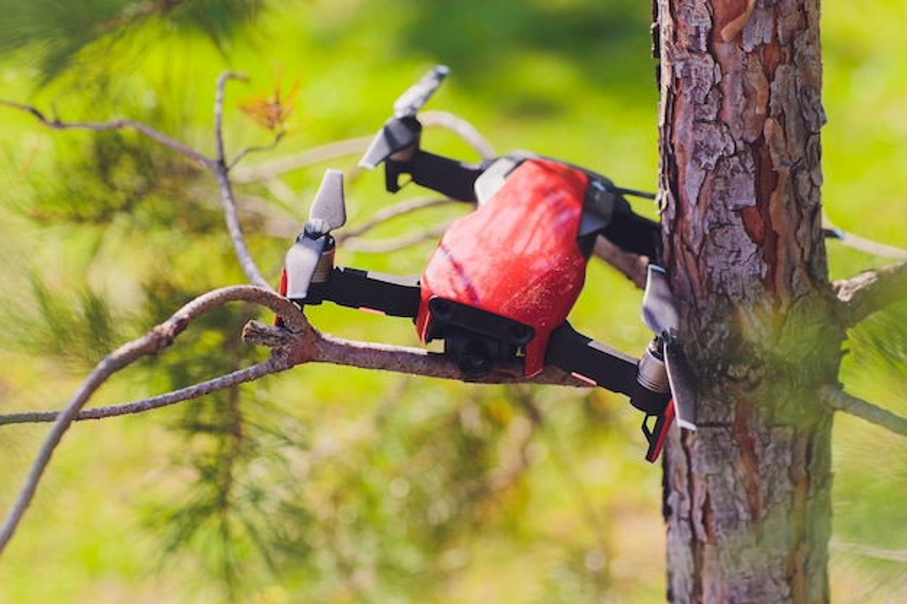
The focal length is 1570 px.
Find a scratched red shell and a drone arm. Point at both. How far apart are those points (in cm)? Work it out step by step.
Scratched red shell: at (516, 254), depth ≈ 81.7 cm
Drone arm: at (613, 380), depth ≈ 81.0 cm
Difference across the image ≈ 8.2 cm
Depth difference = 81.7 - 81.0 = 0.7 cm
Total distance = √(difference across the image² + depth difference²) = √(8.2² + 0.7²) = 8.2 cm
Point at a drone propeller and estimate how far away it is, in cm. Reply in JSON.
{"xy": [671, 344], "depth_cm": 79.2}
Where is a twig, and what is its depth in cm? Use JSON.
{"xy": [386, 357], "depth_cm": 81.5}
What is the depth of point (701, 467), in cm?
86.4
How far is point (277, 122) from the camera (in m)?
0.971
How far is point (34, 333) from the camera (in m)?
0.993
